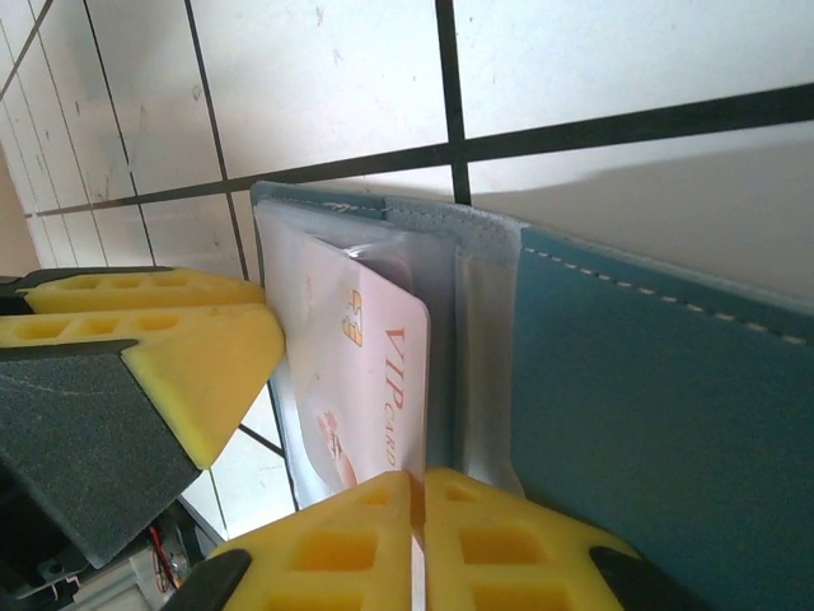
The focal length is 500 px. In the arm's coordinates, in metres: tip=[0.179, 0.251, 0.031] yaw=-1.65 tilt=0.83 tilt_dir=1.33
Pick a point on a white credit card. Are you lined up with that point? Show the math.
White credit card: at (358, 331)
Where the gripper would land if it went straight down: (473, 460)
Error right in the picture ≈ -0.019 m
Error up in the picture ≈ 0.027 m
Picture right, in the arm's axes = (cos(yaw), sin(yaw)) = (cos(-1.65), sin(-1.65)) = (-0.079, -0.997)
Picture up, in the arm's axes = (-sin(yaw), cos(yaw)) = (0.997, -0.079)
Move = error right × picture right + error up × picture up = -0.019 × (-0.079, -0.997) + 0.027 × (0.997, -0.079) = (0.028, 0.017) m
Goal = tip + move = (0.179, 0.251) + (0.028, 0.017) = (0.207, 0.268) m
Distance to move = √(0.028² + 0.017²) = 0.033 m
Lined up (within 0.02 m)? 0.033 ≥ 0.02, so no
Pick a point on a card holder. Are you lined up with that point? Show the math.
Card holder: at (634, 391)
Where the gripper would land if it went straight down: (473, 460)
Error right in the picture ≈ 0.034 m
Error up in the picture ≈ 0.032 m
Picture right, in the arm's axes = (cos(yaw), sin(yaw)) = (cos(-1.65), sin(-1.65)) = (-0.079, -0.997)
Picture up, in the arm's axes = (-sin(yaw), cos(yaw)) = (0.997, -0.079)
Move = error right × picture right + error up × picture up = 0.034 × (-0.079, -0.997) + 0.032 × (0.997, -0.079) = (0.029, -0.036) m
Goal = tip + move = (0.179, 0.251) + (0.029, -0.036) = (0.208, 0.215) m
Distance to move = √(0.029² + (-0.036)²) = 0.046 m
Lined up (within 0.02 m)? 0.046 ≥ 0.02, so no
